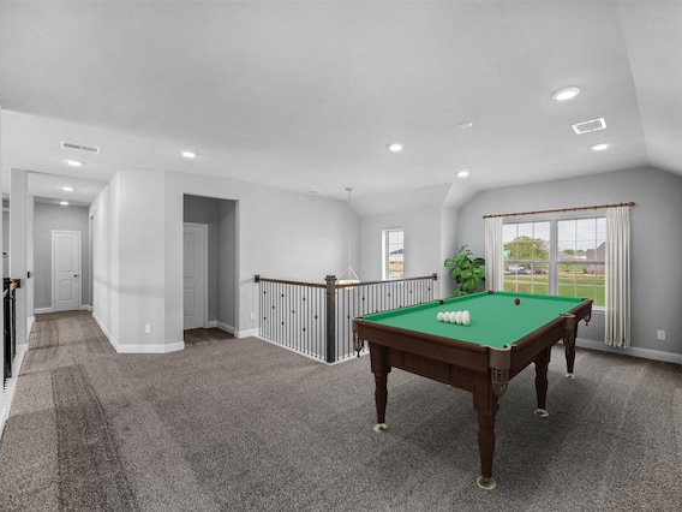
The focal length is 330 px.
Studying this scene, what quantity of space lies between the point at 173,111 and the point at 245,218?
2.88 metres

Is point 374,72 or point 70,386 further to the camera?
point 70,386

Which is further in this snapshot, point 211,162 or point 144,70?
point 211,162

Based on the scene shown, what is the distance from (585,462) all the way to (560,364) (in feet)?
7.15

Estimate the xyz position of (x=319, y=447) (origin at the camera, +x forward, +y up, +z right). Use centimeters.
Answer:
(237, -136, -14)

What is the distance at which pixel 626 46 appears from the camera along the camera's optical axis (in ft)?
5.78

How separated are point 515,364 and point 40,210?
408 inches

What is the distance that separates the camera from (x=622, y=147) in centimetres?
352

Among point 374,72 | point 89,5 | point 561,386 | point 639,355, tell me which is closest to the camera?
point 89,5

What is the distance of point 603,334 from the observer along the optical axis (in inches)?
182

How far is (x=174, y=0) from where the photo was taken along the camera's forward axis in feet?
5.31

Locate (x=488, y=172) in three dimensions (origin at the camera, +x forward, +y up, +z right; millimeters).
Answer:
(4704, 1211, 2140)

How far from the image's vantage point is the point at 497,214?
5694 millimetres

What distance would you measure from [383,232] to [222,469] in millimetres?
5653

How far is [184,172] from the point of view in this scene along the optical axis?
5.06 m

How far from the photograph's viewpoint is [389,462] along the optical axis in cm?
218

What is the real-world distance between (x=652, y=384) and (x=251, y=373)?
440 centimetres

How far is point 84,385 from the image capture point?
3649 millimetres

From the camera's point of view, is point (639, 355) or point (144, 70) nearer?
point (144, 70)

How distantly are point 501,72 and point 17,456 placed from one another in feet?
13.6

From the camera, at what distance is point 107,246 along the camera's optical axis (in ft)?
18.4

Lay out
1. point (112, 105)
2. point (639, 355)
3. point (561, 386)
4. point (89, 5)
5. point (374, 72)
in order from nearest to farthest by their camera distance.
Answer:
point (89, 5) → point (374, 72) → point (112, 105) → point (561, 386) → point (639, 355)

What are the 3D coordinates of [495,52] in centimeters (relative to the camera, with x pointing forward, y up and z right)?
(190, 120, 91)
